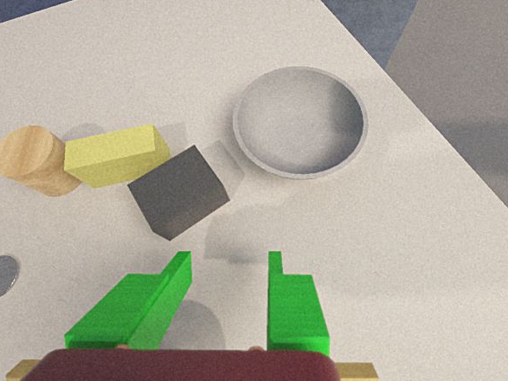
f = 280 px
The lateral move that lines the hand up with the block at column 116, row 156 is 72 millimeters to the left.
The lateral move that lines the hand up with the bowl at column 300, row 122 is 42 millimeters to the right.
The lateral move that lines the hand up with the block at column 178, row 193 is 32 millimeters to the left.
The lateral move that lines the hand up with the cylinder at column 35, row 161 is 118 millimeters to the left.
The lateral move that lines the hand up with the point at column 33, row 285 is 122 millimeters to the left.
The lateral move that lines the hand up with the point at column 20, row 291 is 129 millimeters to the left.
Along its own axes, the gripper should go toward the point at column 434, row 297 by 114 millimeters to the right and 26 millimeters down.
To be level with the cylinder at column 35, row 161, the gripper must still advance 26 millimeters.
